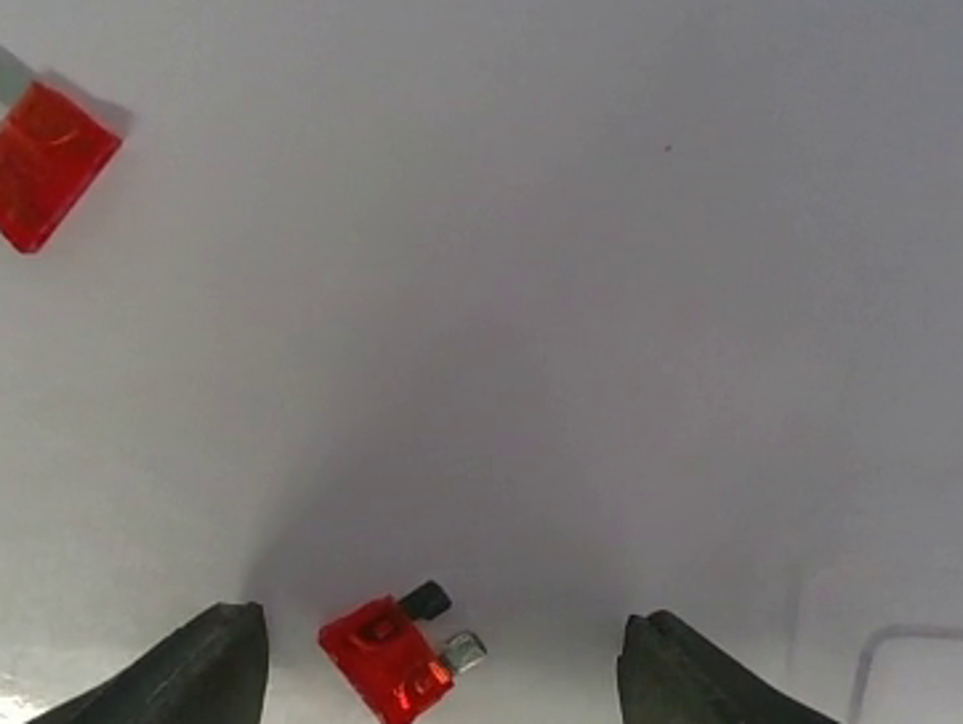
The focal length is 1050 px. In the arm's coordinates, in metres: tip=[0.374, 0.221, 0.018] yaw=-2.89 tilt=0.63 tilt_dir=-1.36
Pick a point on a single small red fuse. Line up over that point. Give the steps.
Single small red fuse: at (397, 658)
Going straight down, the gripper lands at: (422, 626)
Gap right in the picture ~ -0.003 m
Gap up in the picture ~ -0.005 m
Picture right, in the arm's axes = (cos(yaw), sin(yaw)) = (cos(-2.89), sin(-2.89)) = (-0.969, -0.249)
Picture up, in the arm's axes = (-sin(yaw), cos(yaw)) = (0.249, -0.969)
Move = gap right * picture right + gap up * picture up = -0.003 * (-0.969, -0.249) + (-0.005) * (0.249, -0.969) = (0.002, 0.006) m
New position = tip + move = (0.374, 0.221) + (0.002, 0.006) = (0.376, 0.227) m
Distance to move = sqrt(0.002**2 + 0.006**2) = 0.006 m
Lined up before the move (within 0.02 m)? 0.006 < 0.02, so yes
